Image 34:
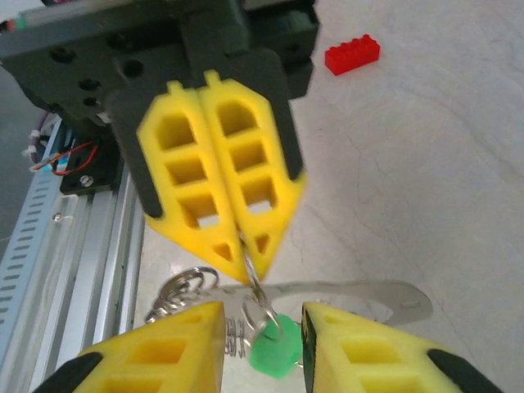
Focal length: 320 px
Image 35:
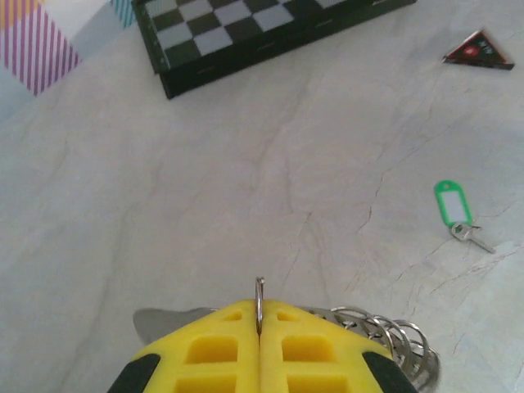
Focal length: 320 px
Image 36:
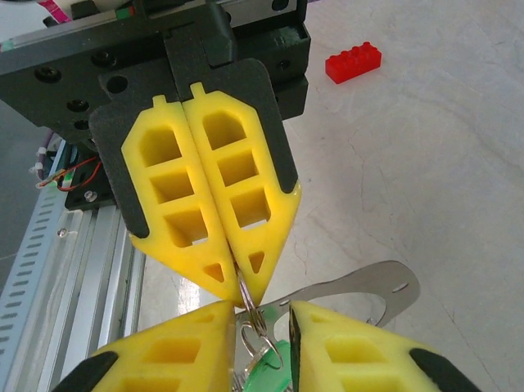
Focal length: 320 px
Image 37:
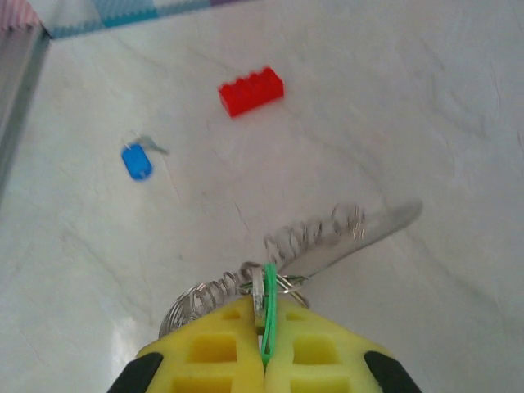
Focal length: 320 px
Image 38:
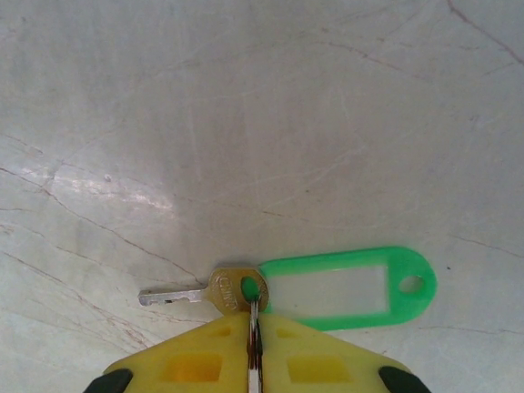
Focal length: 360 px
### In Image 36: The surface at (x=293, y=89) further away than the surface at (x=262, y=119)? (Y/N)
Y.

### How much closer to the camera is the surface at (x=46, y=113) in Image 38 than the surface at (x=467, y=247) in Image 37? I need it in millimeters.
166 mm.

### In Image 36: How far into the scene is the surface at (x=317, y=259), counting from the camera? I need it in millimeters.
284 mm.

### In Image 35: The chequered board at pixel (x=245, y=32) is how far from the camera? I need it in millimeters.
384 mm.

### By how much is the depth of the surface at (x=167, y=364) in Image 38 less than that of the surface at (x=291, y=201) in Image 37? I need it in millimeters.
213 mm.

